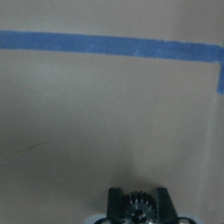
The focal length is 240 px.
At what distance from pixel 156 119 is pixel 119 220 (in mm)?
60

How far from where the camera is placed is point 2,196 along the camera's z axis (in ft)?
0.529

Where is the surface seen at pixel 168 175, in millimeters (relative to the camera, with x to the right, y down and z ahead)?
(35, 40, 151)

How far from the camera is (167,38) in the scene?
136 millimetres

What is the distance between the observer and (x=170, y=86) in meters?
0.141

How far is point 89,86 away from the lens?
14.4cm

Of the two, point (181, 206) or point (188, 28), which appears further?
point (181, 206)

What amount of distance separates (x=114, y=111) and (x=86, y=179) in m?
0.048

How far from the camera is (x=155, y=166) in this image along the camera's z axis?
0.494 feet

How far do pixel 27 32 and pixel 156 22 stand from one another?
0.072 meters

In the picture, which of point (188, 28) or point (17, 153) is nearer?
point (188, 28)

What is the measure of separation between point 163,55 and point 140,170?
71 millimetres

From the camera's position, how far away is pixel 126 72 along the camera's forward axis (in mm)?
141

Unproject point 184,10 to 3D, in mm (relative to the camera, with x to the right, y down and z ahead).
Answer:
(39, -55, 133)

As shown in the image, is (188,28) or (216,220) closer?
(188,28)

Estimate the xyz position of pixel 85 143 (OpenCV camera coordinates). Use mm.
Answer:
(-16, 19, 151)

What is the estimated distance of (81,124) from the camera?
0.488 ft

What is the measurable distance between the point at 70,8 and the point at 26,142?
0.084m

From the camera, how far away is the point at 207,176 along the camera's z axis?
15.0 cm

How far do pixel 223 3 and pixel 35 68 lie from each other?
0.361 feet

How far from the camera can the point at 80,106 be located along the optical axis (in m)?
0.146
